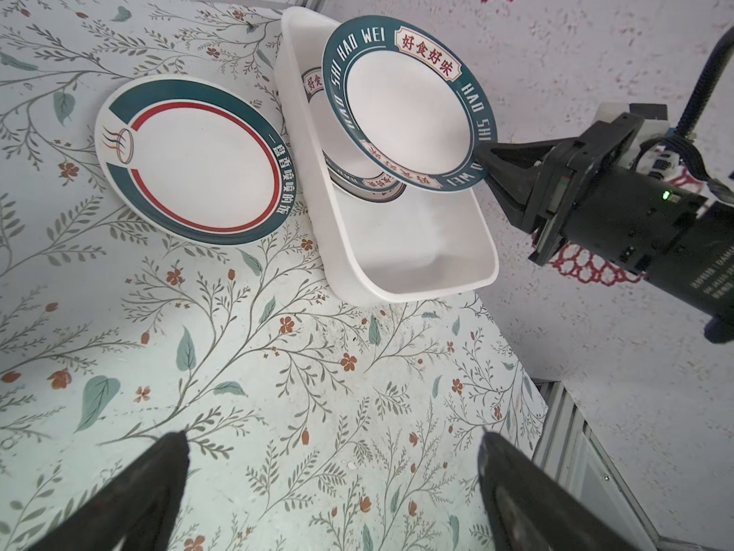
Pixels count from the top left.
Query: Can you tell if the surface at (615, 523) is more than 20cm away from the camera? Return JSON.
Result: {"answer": true}
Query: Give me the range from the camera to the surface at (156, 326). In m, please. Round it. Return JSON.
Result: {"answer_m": 0.22}
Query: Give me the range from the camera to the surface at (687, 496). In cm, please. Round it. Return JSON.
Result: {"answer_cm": 51}
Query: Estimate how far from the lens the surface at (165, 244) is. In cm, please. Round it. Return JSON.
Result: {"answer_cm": 24}
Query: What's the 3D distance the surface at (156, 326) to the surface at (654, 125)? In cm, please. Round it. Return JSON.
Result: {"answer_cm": 39}
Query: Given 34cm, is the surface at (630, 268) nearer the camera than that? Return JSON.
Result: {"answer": true}
